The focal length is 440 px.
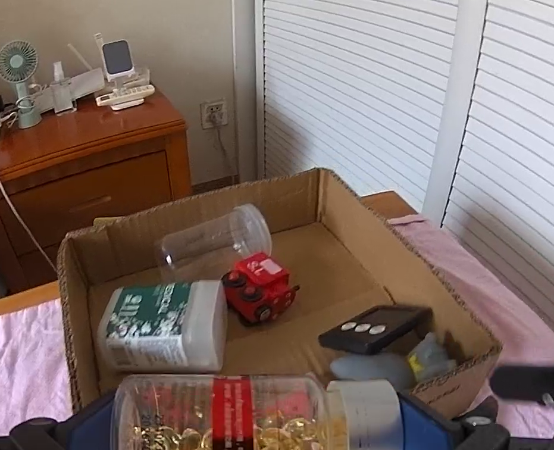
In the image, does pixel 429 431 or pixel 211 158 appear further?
pixel 211 158

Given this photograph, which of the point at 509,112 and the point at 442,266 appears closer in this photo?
the point at 442,266

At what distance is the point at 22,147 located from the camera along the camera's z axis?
2.670ft

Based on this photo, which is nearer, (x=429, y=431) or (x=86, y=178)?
(x=429, y=431)

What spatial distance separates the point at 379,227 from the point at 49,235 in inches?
29.73

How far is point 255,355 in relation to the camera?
1.033 ft

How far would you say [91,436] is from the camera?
10.3cm

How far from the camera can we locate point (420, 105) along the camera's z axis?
743 mm

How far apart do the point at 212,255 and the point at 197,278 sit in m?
0.02

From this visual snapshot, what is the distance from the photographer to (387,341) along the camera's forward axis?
0.28 m

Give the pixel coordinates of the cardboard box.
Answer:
[391,224]

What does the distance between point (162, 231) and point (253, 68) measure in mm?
1030

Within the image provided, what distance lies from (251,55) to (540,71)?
3.098 feet

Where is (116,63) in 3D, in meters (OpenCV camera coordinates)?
(-0.356, -0.377, 0.917)

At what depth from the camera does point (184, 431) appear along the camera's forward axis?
0.12 m

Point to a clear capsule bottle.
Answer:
(242, 441)

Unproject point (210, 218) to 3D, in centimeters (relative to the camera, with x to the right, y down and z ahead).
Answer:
(-5.9, -0.6, 39.9)

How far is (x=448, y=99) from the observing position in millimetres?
628

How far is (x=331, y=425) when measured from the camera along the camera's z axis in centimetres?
12.0
